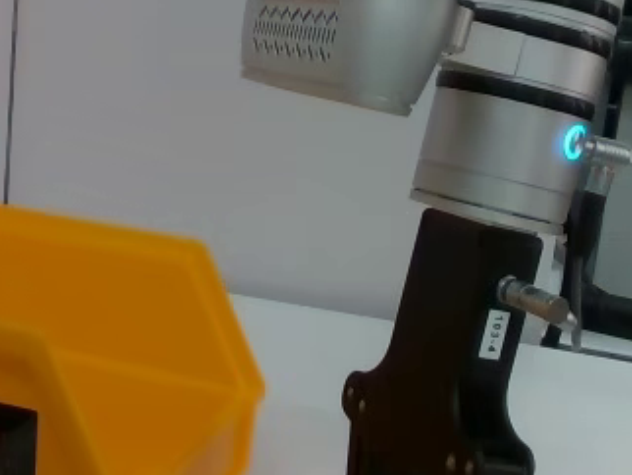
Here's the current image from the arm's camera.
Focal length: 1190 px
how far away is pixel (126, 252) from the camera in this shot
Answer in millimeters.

519

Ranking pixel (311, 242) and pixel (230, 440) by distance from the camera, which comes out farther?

pixel (311, 242)

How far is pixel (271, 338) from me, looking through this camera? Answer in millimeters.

768

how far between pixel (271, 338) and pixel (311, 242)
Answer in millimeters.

104

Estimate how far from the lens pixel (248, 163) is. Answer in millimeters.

844

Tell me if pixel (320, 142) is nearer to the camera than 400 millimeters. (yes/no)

No

